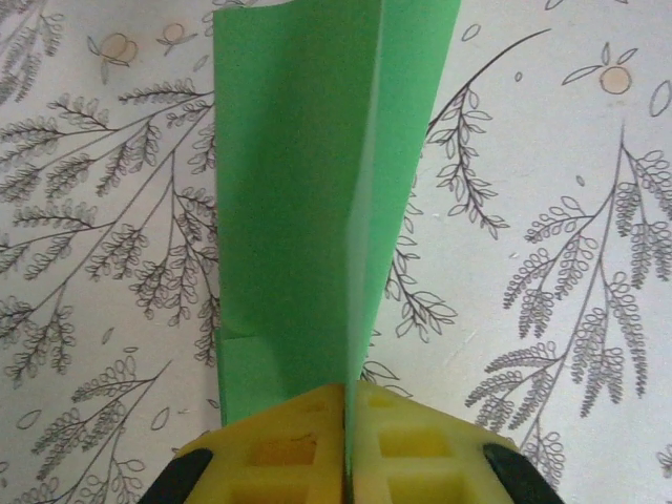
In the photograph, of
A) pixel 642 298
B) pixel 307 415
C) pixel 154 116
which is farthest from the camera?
pixel 154 116

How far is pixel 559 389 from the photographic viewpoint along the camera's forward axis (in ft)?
0.32

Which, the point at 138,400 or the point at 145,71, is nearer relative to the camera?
the point at 138,400

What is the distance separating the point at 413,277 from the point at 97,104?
0.366ft

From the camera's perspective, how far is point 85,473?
0.10m

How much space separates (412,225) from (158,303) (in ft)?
0.24

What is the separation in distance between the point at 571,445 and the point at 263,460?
7.2 cm

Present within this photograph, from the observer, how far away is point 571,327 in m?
0.10

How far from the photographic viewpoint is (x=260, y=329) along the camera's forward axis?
0.10 meters

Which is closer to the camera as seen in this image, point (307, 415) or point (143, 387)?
point (307, 415)

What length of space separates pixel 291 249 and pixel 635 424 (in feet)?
0.30

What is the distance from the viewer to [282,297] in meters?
0.11

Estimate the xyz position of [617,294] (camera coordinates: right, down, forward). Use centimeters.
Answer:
(6.8, 1.0, 10.0)

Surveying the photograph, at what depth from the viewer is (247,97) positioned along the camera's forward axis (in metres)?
0.12

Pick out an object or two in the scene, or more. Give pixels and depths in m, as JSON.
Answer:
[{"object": "paper plane", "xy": [295, 189], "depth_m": 0.111}]

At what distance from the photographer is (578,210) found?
4.13 inches

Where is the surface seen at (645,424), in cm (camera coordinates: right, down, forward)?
(7.0, 3.9, 9.3)

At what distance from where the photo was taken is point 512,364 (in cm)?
9.9
